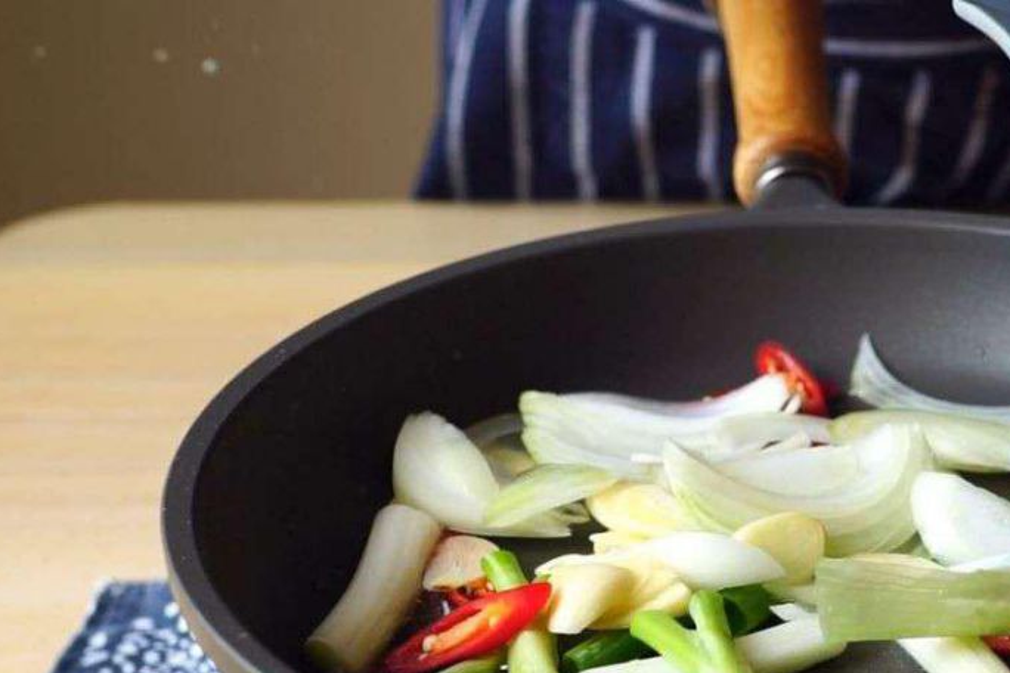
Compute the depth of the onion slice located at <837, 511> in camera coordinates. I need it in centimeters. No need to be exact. Close to 64 centimetres.
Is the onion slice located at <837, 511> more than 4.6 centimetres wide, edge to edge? No
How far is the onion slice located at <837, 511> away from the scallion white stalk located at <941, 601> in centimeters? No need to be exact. Around 6 centimetres, point to point.
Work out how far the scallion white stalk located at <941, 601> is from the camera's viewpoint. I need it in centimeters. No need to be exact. Looks like 58 centimetres.
